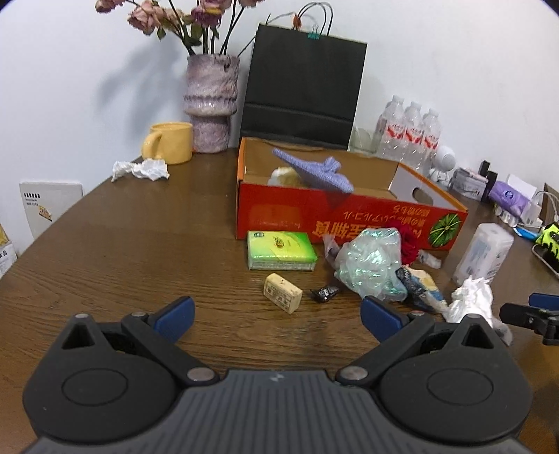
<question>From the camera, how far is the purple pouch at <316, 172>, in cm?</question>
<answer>roughly 25.6 centimeters</answer>
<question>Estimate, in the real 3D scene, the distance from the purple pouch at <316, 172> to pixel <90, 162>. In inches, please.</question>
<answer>roughly 31.9 inches</answer>
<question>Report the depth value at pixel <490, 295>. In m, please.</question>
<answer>roughly 0.206 meters</answer>
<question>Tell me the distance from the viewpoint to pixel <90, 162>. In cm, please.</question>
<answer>roughly 68.2 centimeters</answer>
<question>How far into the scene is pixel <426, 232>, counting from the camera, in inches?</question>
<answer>roughly 12.5 inches</answer>
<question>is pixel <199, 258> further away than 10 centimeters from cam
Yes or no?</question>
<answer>yes</answer>
